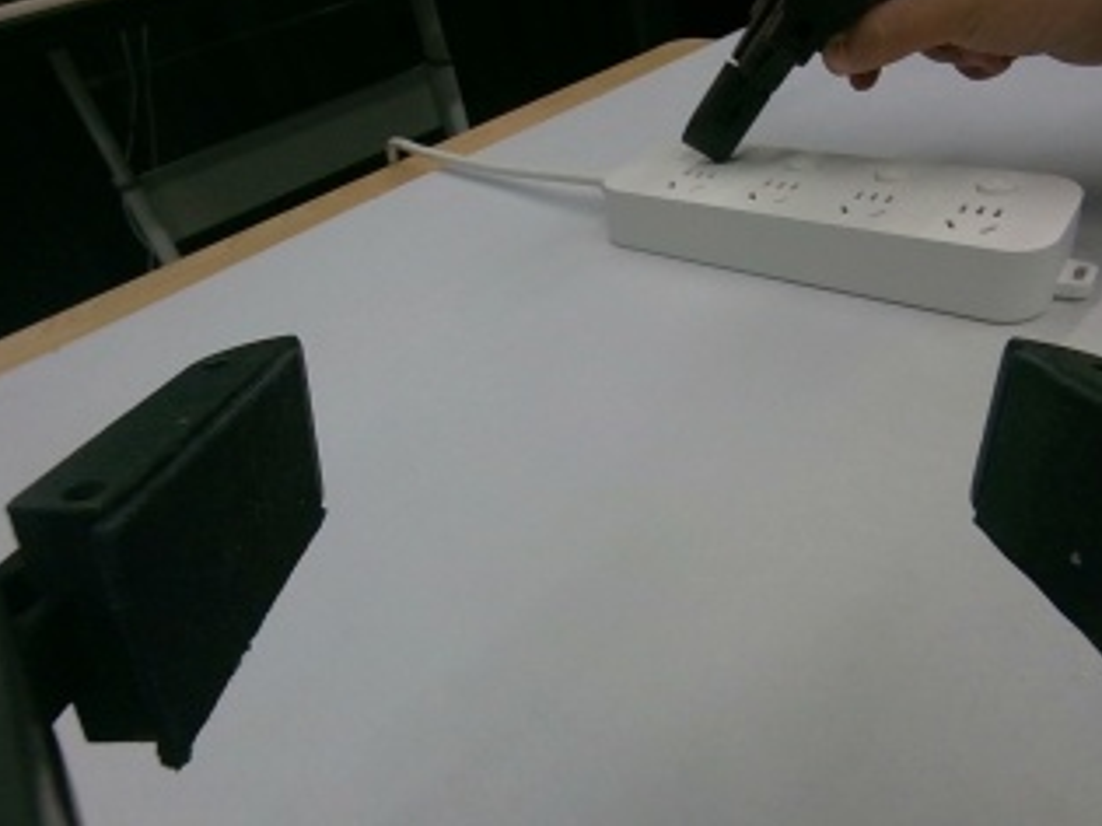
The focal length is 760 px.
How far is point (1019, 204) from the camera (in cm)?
29.4
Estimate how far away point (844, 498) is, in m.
0.23
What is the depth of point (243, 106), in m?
1.91
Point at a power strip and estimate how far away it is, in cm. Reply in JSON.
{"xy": [907, 232], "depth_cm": 29.2}
